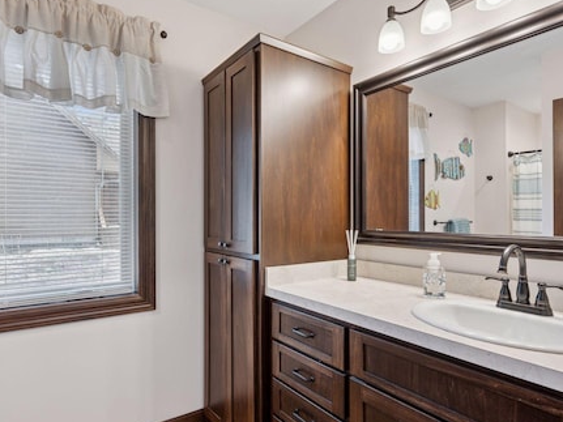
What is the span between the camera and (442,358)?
101 centimetres

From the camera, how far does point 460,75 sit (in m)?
1.63

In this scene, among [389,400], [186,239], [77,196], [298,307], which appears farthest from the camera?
[186,239]

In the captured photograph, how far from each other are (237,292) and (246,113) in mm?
901

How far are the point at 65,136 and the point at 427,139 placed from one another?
1.82m

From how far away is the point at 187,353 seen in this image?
2118 millimetres

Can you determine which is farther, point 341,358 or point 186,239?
point 186,239

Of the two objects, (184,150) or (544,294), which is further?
(184,150)

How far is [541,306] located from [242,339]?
1.23 metres

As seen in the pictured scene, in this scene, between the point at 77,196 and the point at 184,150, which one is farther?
the point at 184,150

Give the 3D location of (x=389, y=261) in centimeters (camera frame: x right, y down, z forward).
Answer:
(57, 27, 189)

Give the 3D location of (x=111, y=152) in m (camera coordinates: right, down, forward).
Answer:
(-0.93, -0.32, 1.91)

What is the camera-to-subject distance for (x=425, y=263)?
5.66ft

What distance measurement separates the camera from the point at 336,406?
130 centimetres

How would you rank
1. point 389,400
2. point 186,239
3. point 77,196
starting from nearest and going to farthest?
point 389,400 < point 77,196 < point 186,239

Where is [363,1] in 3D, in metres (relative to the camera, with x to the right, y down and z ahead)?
(0.46, -1.18, 2.04)

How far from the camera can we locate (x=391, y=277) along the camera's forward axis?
185 cm

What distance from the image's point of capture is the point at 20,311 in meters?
1.62

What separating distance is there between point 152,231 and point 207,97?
88 cm

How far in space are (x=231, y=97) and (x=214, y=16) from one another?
0.78 m

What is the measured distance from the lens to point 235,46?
7.82 ft

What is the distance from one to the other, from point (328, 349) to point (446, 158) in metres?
1.05

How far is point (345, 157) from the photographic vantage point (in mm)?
2009
